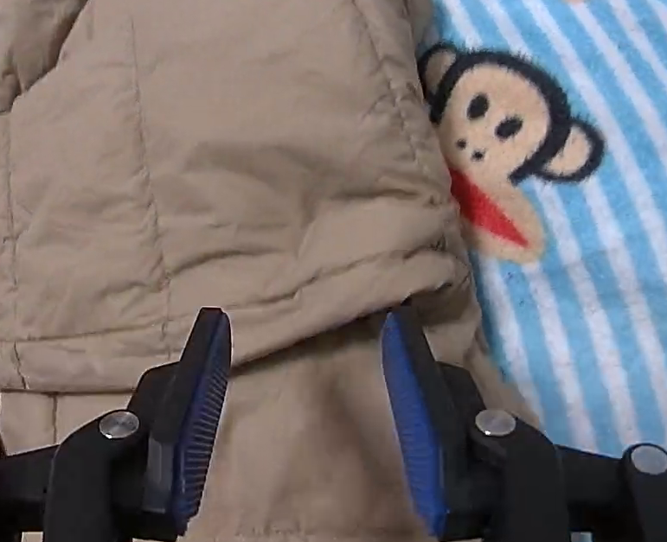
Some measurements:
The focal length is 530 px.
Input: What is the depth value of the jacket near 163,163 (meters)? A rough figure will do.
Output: 0.20
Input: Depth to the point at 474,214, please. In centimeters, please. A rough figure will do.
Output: 19
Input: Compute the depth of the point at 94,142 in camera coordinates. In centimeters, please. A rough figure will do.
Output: 22
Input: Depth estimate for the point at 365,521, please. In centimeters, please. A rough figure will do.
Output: 16
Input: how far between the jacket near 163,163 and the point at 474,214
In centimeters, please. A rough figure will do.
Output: 12
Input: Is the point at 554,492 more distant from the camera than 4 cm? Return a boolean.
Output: true
